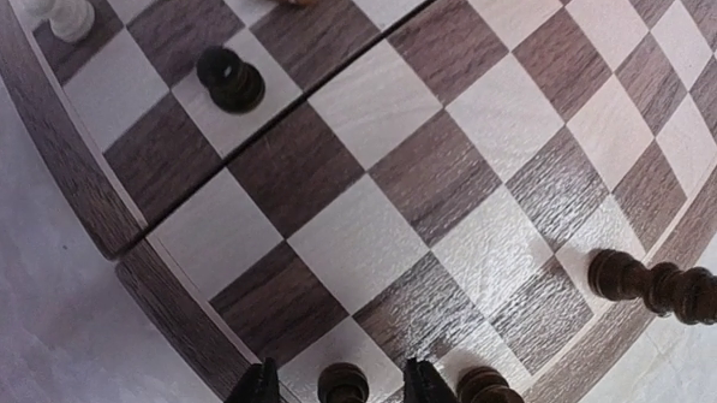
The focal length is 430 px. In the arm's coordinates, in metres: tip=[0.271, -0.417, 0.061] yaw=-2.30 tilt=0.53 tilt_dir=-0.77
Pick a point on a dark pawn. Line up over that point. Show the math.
Dark pawn: at (233, 82)
Spot straight below the gripper: (338, 346)
Offset right in the image: about -0.024 m
Offset up in the image: about 0.074 m
Image right, in the arm's axes = (cos(yaw), sin(yaw)) = (cos(-2.30), sin(-2.30)) = (-0.666, -0.746)
Image up, in the arm's axes = (-sin(yaw), cos(yaw)) = (0.746, -0.666)
Move = offset right * image right + offset up * image up = -0.024 * (-0.666, -0.746) + 0.074 * (0.746, -0.666) = (0.071, -0.031) m
New position = tip + move = (0.271, -0.417) + (0.071, -0.031) = (0.342, -0.448) m
Length of the move = sqrt(0.071^2 + (-0.031)^2) = 0.077 m
Lined up before moving (within 0.02 m)? 0.077 >= 0.02, so no
